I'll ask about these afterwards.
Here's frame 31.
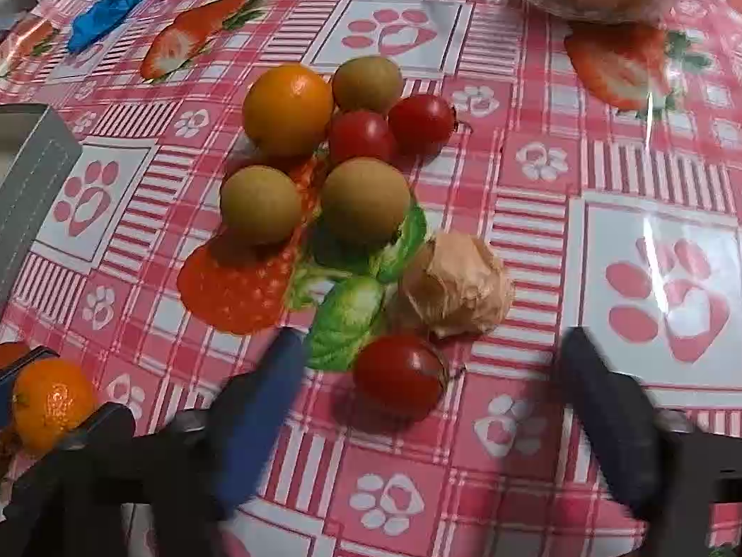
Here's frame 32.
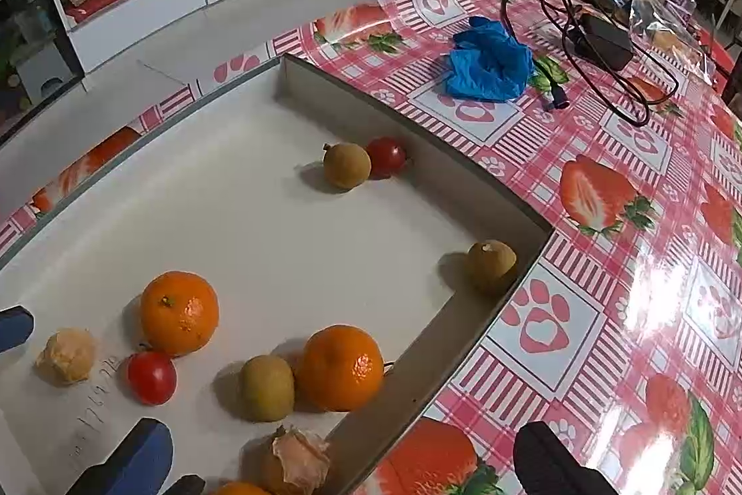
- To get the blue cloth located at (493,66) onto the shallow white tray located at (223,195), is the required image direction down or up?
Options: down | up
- down
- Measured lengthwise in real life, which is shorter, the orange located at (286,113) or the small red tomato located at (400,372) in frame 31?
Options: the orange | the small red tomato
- the small red tomato
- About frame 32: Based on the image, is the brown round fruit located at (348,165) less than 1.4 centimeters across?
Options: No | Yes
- No
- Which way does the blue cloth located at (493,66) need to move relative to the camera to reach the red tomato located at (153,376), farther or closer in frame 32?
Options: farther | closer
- closer
